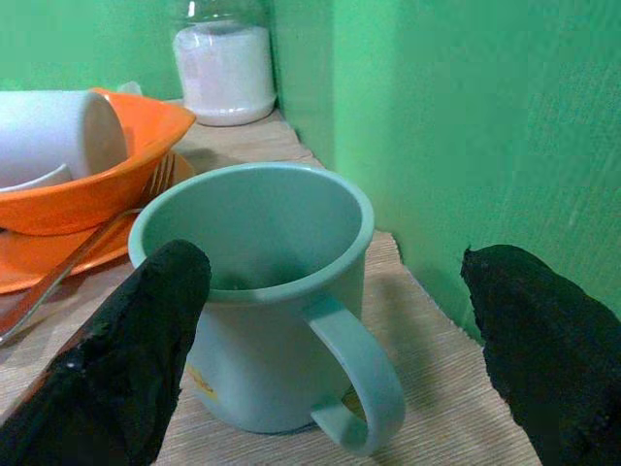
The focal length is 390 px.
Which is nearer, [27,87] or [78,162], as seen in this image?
[78,162]

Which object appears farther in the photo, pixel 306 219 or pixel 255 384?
pixel 306 219

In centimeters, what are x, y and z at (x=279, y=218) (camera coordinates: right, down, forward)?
(-1.4, -0.5, 17.8)

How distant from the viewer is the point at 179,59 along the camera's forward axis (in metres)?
0.41

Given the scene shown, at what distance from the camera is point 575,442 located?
63 mm

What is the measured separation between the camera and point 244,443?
0.476 ft

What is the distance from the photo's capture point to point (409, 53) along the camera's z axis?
0.550 ft

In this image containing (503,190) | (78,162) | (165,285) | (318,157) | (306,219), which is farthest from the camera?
(318,157)

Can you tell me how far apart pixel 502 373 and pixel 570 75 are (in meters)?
0.08

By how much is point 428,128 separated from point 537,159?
0.06 meters

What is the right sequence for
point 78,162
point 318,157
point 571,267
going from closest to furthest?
1. point 571,267
2. point 78,162
3. point 318,157

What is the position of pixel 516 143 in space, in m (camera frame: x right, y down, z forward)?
(0.063, -0.027, 0.120)

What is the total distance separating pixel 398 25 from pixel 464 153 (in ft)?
0.23

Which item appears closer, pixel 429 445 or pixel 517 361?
pixel 517 361

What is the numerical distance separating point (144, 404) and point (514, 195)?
118 mm

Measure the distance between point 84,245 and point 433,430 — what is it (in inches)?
8.16

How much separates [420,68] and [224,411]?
156mm

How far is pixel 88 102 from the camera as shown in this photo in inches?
9.82

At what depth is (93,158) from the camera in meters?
0.25

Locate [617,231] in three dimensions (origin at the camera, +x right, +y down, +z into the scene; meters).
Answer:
(0.074, 0.000, 0.095)

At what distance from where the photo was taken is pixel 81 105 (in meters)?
0.24

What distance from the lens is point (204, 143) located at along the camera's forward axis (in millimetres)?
398

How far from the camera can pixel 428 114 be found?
0.16 m
